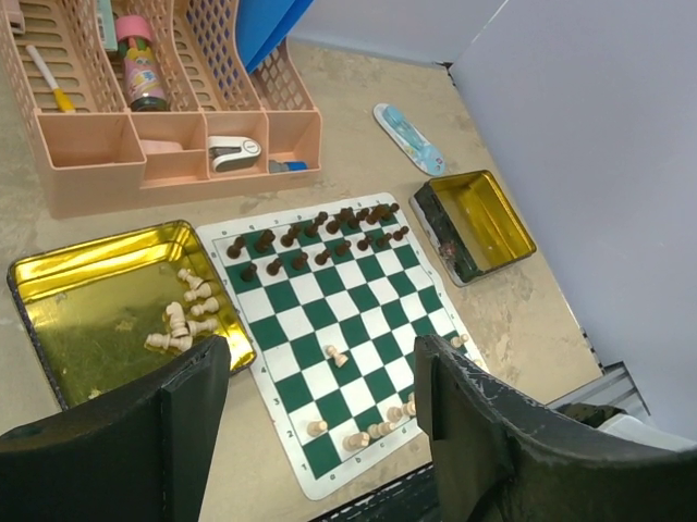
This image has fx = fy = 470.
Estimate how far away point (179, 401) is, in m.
0.101
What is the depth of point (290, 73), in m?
0.642
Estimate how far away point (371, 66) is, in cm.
89.6
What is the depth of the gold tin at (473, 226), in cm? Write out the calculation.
Real size: about 18.3 cm
Opposite edges: (446, 176), (497, 269)
Size in pixels = sqrt((497 - 446)^2 + (269 - 176)^2) = 106 px
Distance from the camera = focal length * real size / size in pixels = 470 * 18.3 / 106 = 81.1 cm
